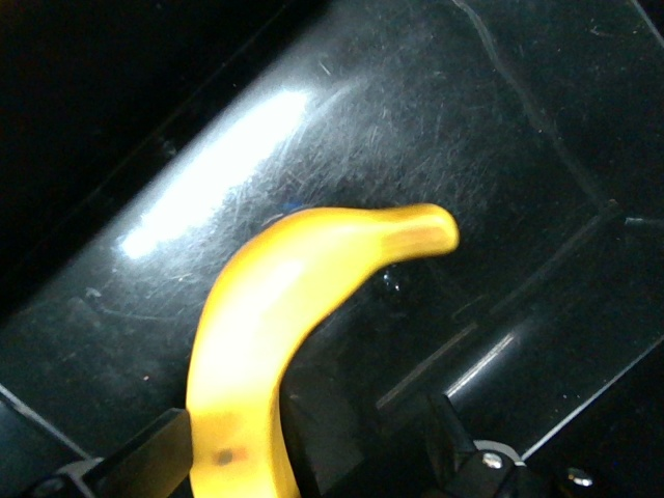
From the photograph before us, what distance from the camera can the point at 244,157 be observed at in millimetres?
159

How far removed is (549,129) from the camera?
16.7cm

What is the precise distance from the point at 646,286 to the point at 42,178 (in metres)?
0.25

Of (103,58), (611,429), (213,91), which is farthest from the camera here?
(611,429)

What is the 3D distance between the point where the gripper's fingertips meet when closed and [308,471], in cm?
4.1

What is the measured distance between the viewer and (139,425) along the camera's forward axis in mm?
173

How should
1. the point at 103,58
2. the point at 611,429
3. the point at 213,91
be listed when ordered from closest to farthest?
1. the point at 103,58
2. the point at 213,91
3. the point at 611,429

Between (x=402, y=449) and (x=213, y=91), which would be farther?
(x=402, y=449)

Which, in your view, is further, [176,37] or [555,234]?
[555,234]

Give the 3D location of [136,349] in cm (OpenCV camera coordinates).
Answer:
(-8.3, 4.0, 16.7)

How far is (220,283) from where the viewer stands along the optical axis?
0.15 metres

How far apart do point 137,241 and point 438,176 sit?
4.92 inches

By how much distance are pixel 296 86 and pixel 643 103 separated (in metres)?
0.15

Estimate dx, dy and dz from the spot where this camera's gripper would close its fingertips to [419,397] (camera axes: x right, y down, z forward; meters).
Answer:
(0.048, 0.003, 0.017)

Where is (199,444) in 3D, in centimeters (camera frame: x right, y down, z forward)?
(-5.0, 7.0, 14.6)

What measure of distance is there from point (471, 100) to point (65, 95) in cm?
14.1

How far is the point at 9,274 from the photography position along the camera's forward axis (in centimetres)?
15.8

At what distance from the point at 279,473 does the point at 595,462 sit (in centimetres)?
13.4

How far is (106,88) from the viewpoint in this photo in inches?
4.77

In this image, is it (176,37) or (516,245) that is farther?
(516,245)

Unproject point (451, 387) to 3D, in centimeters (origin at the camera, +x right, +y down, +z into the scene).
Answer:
(5.3, 6.1, 18.1)

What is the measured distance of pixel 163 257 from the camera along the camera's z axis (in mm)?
162

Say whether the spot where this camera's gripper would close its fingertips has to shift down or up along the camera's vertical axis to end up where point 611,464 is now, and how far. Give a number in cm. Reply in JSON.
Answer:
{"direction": "down", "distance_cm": 2.5}

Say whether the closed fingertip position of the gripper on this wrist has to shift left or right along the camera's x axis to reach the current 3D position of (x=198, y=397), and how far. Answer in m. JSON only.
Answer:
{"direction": "left", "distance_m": 0.039}

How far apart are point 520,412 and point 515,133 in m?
0.13

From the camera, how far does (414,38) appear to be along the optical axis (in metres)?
0.16

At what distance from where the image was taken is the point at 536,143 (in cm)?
16.7
